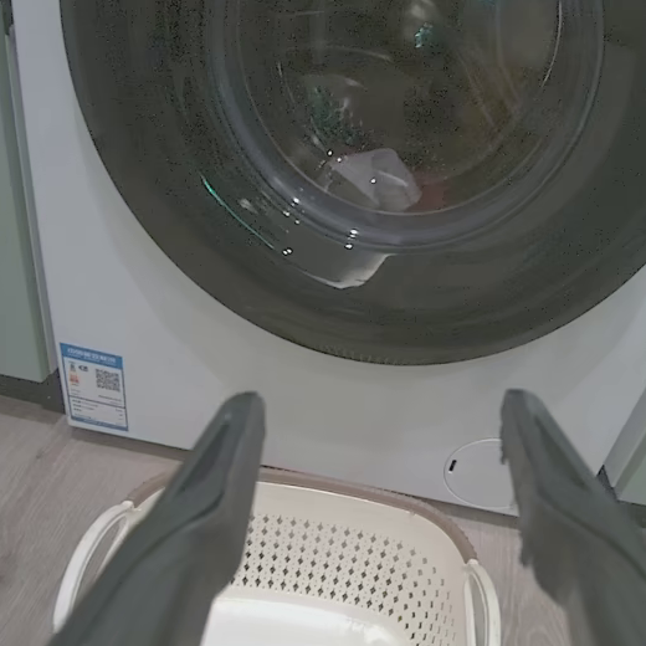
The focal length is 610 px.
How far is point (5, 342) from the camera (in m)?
0.652
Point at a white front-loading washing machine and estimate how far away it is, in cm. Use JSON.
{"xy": [157, 357], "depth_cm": 63.5}
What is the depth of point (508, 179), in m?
0.511
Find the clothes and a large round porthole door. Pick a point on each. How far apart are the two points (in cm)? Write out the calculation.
Clothes: pixel (377, 177), depth ≈ 54.1 cm
Large round porthole door: pixel (404, 118), depth ≈ 50.9 cm
Difference across the image ≈ 4.7 cm
Depth difference = 54.1 - 50.9 = 3.2 cm
Total distance = √(difference across the image² + depth difference²) = √(4.7² + 3.2²) = 5.7 cm
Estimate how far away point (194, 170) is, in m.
0.503
